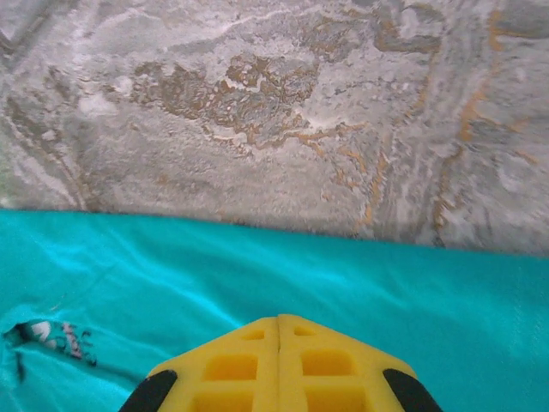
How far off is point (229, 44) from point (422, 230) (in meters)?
0.128

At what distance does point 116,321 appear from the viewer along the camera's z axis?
0.234 metres

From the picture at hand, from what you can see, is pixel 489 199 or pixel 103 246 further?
pixel 103 246

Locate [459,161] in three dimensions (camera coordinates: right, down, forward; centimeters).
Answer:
(7.1, -1.7, 12.9)

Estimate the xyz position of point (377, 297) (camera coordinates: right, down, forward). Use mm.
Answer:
(45, 40, 148)

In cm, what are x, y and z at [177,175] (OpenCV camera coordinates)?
(-5.8, -1.8, 19.8)

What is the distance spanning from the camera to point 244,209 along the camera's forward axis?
179 mm

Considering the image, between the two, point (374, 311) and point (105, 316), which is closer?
point (374, 311)

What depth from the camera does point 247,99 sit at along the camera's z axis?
0.553 feet

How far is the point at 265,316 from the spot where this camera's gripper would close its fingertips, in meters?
0.088

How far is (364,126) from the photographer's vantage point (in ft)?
0.471

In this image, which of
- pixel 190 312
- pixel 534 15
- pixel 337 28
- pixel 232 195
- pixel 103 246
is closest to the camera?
pixel 534 15

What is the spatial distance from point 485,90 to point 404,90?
0.093 ft

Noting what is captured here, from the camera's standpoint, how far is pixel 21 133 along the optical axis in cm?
27.2

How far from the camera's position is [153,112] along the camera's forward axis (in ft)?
0.654

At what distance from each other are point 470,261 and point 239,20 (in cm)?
15.1

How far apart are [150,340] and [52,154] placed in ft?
0.526

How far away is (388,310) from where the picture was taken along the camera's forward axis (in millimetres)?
147

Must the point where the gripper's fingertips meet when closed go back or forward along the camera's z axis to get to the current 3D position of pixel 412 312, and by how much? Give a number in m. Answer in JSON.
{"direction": "forward", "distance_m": 0.049}

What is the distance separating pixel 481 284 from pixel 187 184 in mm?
153

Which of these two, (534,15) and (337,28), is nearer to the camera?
(534,15)

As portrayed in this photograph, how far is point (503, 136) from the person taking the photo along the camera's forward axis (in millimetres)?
121

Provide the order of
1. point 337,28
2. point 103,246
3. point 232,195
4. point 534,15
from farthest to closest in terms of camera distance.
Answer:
1. point 103,246
2. point 232,195
3. point 337,28
4. point 534,15

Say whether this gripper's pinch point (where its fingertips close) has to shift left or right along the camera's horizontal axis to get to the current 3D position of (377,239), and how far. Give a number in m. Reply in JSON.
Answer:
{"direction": "right", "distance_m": 0.044}

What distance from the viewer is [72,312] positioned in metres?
0.258

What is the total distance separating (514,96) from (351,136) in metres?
0.060

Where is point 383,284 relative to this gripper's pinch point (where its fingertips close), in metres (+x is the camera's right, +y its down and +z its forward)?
(0.046, -0.001, 0.053)
